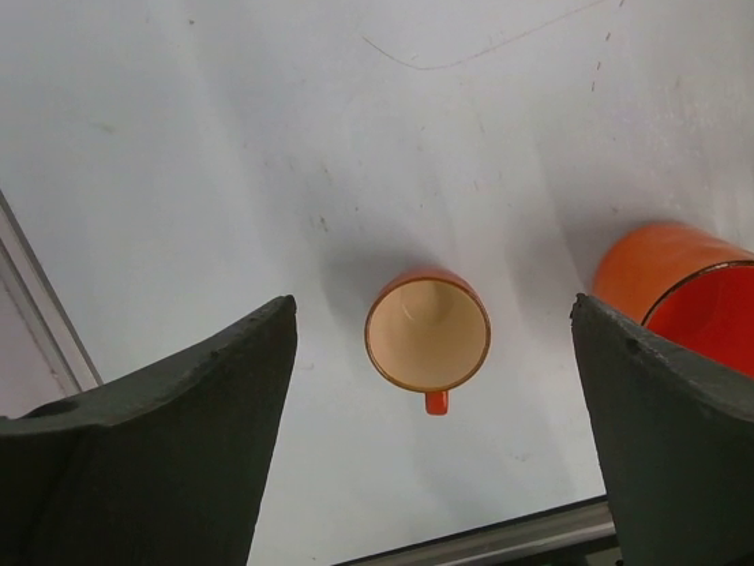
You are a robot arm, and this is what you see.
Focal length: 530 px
Input: side-to-side offset of the orange glazed ceramic mug at (704, 300) from fingertips
[cm] Format: JSON Positive means right.
Output: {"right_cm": 16.2}
Input: how far ahead of the gripper tips is the orange glazed ceramic mug at (704, 300) along its axis
[cm] Format: JSON
Output: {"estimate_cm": 9.5}
